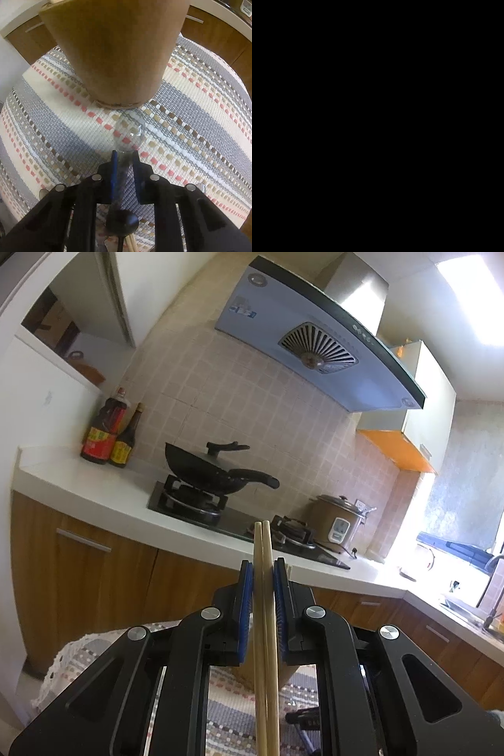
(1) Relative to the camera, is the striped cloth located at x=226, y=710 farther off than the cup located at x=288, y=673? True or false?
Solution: False.
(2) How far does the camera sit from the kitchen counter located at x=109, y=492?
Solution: It's 0.514 meters away.
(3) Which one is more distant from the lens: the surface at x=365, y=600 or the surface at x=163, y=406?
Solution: It's the surface at x=163, y=406.
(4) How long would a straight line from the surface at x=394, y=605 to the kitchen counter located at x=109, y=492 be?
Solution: My estimate is 1.194 meters.
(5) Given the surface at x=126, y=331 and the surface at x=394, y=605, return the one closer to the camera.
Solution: The surface at x=126, y=331 is the nearer one.
